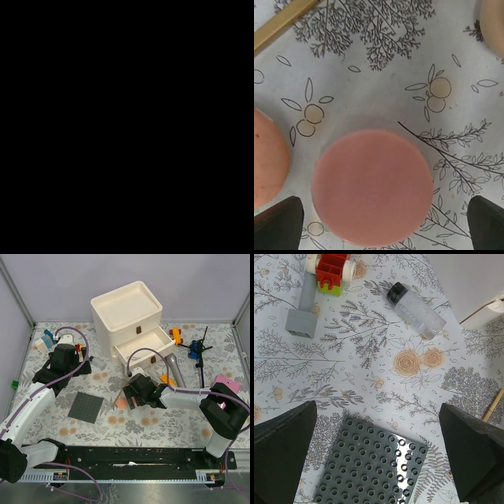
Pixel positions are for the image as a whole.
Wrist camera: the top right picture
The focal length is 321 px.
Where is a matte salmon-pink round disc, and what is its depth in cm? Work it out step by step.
Location: (373, 184)
Endpoints: (312, 188), (433, 188)
Apparent size = 433 - 312 = 121 px
Physical size ≈ 5.4 cm
Distance from the camera = focal length · physical size / apparent size = 321 · 5.4 / 121 = 14.3 cm
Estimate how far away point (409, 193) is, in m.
0.143
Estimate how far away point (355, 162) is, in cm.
14.1
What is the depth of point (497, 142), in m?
0.155
